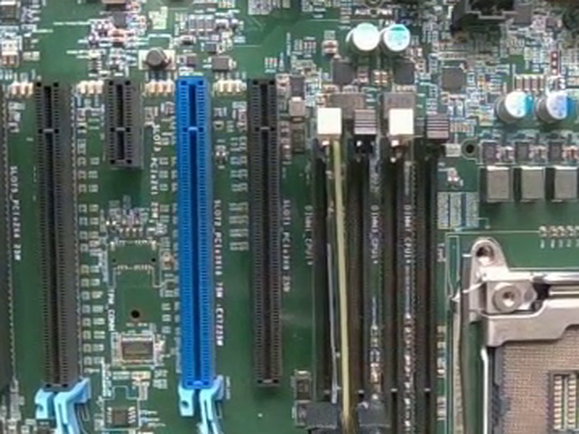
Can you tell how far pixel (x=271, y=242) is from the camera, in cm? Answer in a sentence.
Pixel (x=271, y=242) lies at roughly 19.0cm from the camera.
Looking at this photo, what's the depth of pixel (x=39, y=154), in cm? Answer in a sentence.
The distance between the lens and pixel (x=39, y=154) is 18.6cm.
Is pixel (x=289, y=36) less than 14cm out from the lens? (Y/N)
N.
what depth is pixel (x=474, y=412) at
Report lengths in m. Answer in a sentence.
Pixel (x=474, y=412) appears at a camera distance of 0.197m.
